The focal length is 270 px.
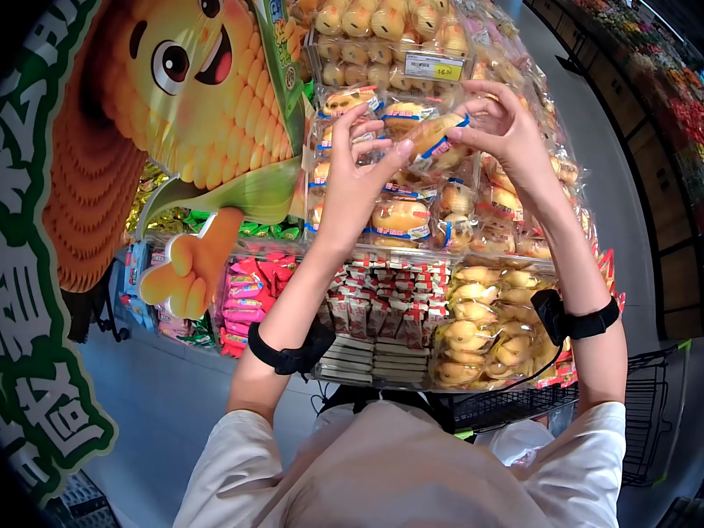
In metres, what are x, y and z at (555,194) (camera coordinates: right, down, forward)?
(0.166, -0.058, 0.172)

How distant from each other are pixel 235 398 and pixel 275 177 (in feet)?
0.815

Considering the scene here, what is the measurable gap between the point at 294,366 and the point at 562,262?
11.47 inches

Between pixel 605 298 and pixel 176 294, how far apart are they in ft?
1.136

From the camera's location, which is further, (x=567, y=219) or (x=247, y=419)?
(x=247, y=419)

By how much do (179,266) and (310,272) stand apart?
0.120 metres

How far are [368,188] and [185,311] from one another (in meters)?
0.169

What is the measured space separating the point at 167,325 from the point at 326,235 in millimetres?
610

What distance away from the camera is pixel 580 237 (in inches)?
6.63

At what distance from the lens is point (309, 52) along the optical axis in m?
0.298

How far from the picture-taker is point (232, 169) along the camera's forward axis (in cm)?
19.2

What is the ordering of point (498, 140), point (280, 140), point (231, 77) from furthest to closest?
point (280, 140) → point (498, 140) → point (231, 77)

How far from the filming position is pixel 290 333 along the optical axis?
261mm

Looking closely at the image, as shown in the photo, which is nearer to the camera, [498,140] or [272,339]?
[498,140]

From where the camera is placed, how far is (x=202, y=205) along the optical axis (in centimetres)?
16.3

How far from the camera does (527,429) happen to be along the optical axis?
1.730 ft

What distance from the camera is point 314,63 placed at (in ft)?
1.041

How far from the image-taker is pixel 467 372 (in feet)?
1.428

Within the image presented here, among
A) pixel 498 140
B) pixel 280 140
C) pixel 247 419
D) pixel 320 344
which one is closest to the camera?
pixel 498 140

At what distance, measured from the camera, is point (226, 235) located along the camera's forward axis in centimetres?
19.9

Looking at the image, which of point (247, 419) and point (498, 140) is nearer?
point (498, 140)

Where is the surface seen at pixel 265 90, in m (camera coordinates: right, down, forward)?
(-0.085, -0.164, 0.210)

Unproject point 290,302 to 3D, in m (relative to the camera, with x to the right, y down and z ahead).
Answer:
(-0.059, 0.037, 0.252)
